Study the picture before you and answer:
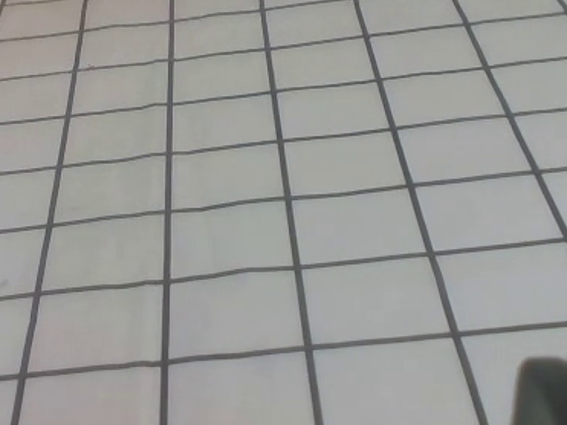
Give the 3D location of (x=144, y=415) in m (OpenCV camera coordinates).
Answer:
(-0.044, 0.064, 0.287)

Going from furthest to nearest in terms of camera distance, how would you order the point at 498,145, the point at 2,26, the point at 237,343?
the point at 2,26 > the point at 498,145 > the point at 237,343

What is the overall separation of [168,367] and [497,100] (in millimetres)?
193

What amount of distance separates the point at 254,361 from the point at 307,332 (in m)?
0.021

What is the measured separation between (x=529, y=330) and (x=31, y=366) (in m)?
0.165

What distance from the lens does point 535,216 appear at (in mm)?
346

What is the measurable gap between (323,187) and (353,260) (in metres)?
0.045

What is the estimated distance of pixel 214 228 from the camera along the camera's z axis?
35.4cm

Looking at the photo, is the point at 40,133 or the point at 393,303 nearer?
the point at 393,303

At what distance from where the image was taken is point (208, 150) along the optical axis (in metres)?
0.395

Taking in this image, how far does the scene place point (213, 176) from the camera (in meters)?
0.380

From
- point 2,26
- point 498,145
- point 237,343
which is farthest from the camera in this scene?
point 2,26

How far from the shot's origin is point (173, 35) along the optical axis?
472 mm

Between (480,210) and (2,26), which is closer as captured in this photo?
(480,210)

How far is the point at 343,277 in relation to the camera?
0.329 m

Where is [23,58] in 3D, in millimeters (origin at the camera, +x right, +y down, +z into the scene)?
(-132, -78, 468)

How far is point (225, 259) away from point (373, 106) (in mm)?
111

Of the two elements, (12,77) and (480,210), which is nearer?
(480,210)

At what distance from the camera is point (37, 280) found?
33.9 cm

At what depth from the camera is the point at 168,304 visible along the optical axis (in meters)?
0.324

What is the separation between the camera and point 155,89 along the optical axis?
1.428 feet

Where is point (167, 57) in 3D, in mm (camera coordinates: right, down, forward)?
(-57, -77, 457)

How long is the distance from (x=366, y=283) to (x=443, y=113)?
108mm
